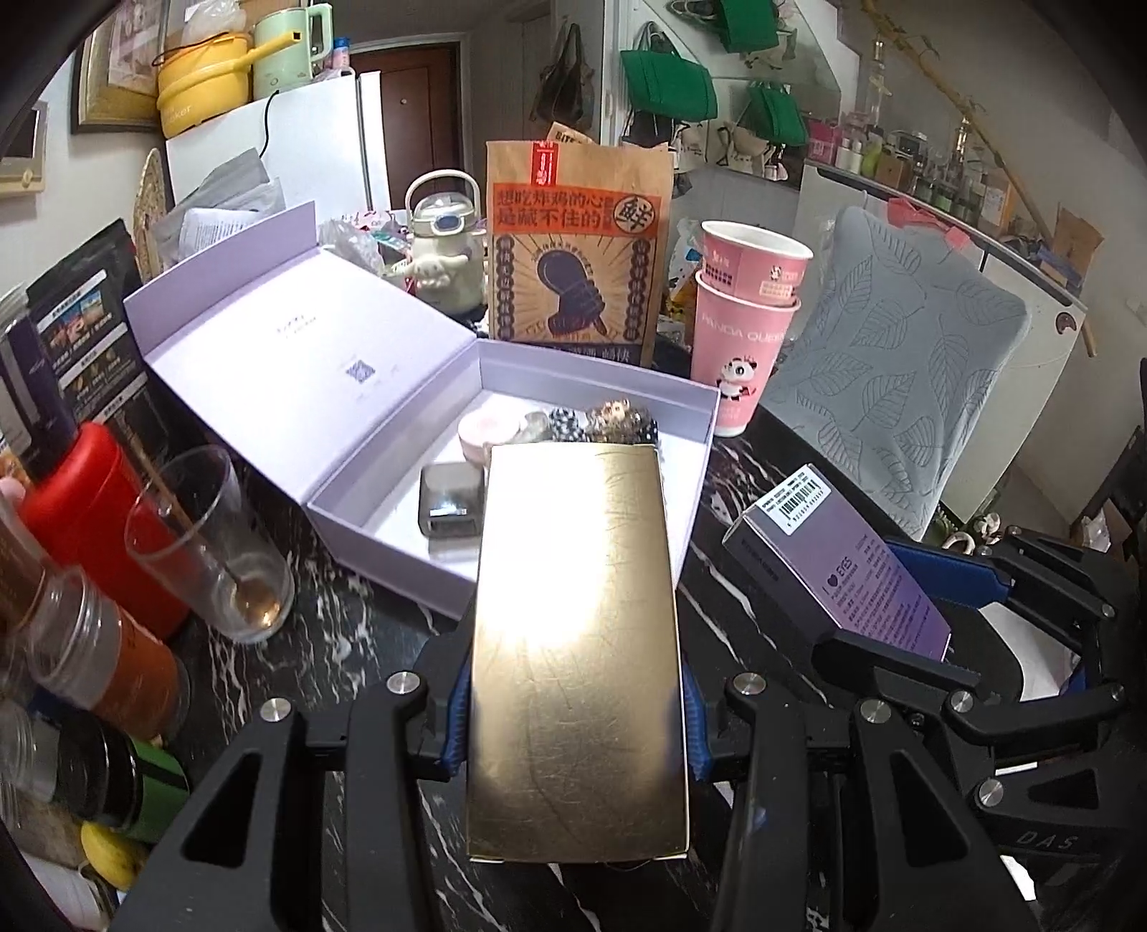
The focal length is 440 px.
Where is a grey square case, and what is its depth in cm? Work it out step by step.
Pixel: (448, 499)
Opposite edges: (450, 463), (450, 539)
Apparent size = 539 - 463 = 76 px
True size ≈ 5.0 cm
Depth = focal length * true size / apparent size = 440 * 5.0 / 76 = 28.9 cm
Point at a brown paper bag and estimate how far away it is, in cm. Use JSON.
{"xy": [581, 259], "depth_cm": 33.4}
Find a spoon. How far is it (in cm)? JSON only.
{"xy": [208, 545], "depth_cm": 16.8}
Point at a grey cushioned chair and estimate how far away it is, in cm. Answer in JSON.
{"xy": [903, 388], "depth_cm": 63.1}
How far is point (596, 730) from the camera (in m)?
0.08
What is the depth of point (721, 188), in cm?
184.3
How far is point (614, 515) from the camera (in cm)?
10.2
